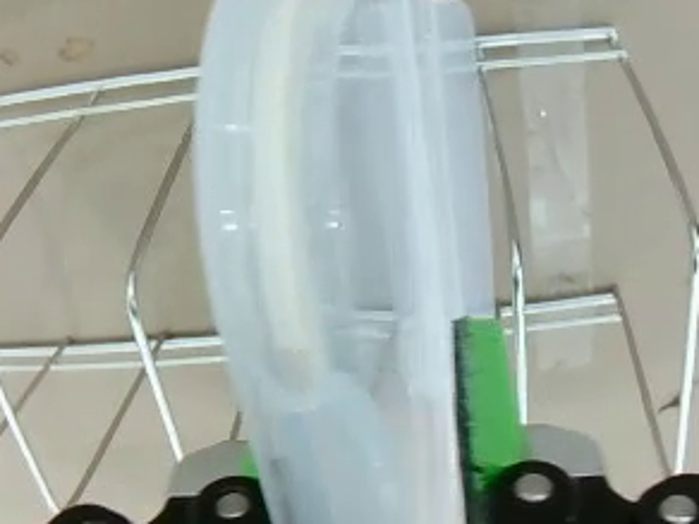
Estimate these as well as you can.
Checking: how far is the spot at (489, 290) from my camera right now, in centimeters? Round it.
about 25cm

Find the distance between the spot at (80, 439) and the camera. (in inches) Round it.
about 13in

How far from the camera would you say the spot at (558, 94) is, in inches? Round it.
about 9in

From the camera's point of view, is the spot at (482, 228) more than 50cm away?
no

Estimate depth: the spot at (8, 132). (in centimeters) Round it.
about 26cm

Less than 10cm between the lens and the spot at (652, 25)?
no

